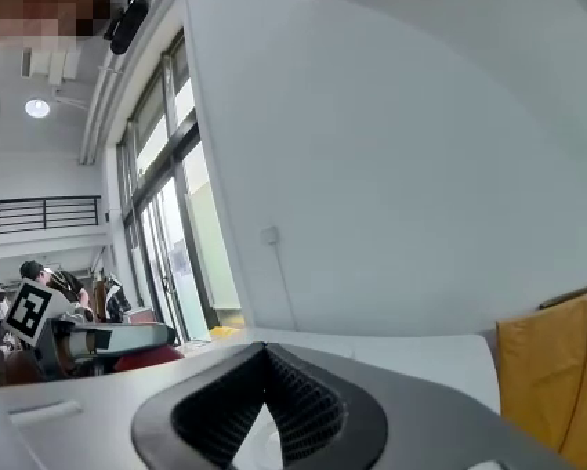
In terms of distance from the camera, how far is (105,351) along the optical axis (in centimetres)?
13.2

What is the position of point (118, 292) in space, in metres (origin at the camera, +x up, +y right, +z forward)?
(-0.974, -2.964, 2.761)

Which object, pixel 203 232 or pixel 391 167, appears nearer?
pixel 391 167

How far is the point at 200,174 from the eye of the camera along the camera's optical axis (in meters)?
1.88

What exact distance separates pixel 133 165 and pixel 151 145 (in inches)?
29.57

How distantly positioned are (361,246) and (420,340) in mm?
396

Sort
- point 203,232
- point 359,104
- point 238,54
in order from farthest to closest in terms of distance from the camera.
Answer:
point 203,232 > point 238,54 > point 359,104

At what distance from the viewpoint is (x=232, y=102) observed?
1118mm

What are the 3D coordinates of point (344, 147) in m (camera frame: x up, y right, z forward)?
(0.352, 0.210, 0.812)

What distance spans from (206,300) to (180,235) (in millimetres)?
799

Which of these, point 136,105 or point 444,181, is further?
point 136,105

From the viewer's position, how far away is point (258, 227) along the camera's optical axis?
3.595ft

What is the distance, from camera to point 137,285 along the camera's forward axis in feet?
10.46

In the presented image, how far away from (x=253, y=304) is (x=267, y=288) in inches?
6.68

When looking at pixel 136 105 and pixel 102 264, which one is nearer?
pixel 136 105

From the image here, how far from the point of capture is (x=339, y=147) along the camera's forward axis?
2.708 ft

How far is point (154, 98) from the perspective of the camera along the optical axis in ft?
8.30

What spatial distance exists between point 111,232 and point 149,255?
133.9 cm

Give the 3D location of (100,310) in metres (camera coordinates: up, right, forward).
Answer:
(-1.321, -3.355, 2.629)

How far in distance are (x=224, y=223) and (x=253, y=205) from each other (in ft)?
0.82

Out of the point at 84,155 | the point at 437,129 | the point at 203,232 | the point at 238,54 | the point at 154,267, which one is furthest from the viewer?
the point at 84,155

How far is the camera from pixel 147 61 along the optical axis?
7.019 feet

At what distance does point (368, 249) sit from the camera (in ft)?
2.64
